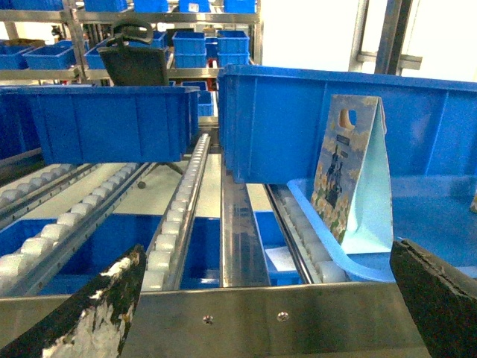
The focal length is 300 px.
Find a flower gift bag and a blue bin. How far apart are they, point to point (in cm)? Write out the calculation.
Flower gift bag: pixel (352, 193), depth ≈ 28.1 cm
Blue bin: pixel (86, 124), depth ≈ 65.6 cm
Difference across the image ≈ 46.9 cm
Depth difference = 65.6 − 28.1 = 37.5 cm
Distance = √(difference across the image² + depth difference²) = √(46.9² + 37.5²) = 60.0 cm
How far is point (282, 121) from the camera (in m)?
0.437
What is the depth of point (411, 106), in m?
0.454
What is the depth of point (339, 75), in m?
0.416
